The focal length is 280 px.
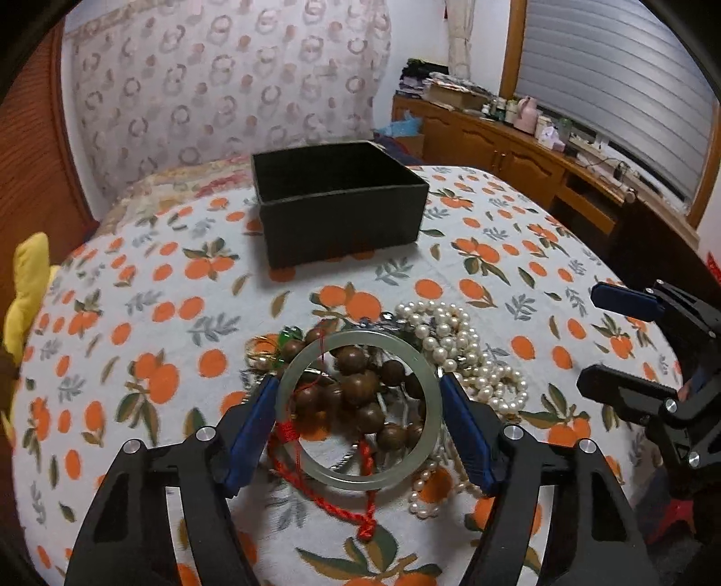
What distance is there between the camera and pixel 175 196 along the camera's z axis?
862mm

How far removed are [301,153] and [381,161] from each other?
0.275ft

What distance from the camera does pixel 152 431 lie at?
112 millimetres

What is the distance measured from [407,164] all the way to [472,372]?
118.4 centimetres

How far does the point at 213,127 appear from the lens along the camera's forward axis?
1.416 meters

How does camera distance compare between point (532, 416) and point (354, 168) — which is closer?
point (532, 416)

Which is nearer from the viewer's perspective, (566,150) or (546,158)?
(546,158)

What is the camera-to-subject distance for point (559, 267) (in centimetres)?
24.1

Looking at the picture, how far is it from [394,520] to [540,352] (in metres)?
0.149

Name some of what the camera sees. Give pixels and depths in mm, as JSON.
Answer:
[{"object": "black box", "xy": [338, 203], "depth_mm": 179}]

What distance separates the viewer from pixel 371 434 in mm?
124

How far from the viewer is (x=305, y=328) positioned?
0.557 ft

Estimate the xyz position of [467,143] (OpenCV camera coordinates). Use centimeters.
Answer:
(64.6, -98.1, 136.8)

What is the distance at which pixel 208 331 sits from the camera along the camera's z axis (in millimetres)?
162

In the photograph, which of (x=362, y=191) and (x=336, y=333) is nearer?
(x=336, y=333)

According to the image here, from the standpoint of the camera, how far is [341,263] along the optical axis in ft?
0.697

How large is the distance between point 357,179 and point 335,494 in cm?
29.8

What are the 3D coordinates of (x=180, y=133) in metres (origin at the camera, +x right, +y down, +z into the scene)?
(-1.220, -1.182, 1.313)
